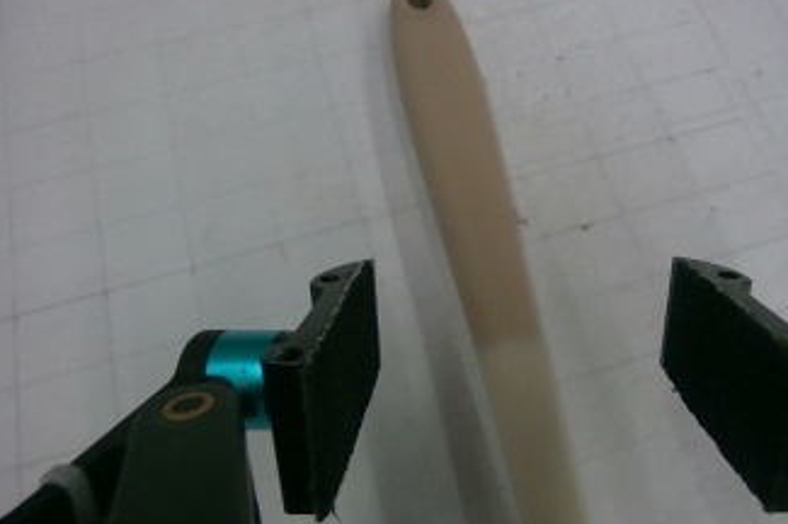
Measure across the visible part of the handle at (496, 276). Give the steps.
Real span ≈ 1.8 cm
Endpoints: (457, 286), (528, 268)
Span in the image = √((528 − 457)² + (286 − 268)²) = 73 px
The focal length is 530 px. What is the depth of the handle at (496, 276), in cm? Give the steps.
Depth = focal length × real span / span in the image = 530 × 1.8 / 73 = 13.1 cm
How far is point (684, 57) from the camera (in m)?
0.170
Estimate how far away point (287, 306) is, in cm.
14.1
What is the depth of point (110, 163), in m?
0.153
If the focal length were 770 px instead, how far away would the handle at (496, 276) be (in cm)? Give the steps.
Depth = focal length × real span / span in the image = 770 × 1.8 / 73 = 19.0 cm
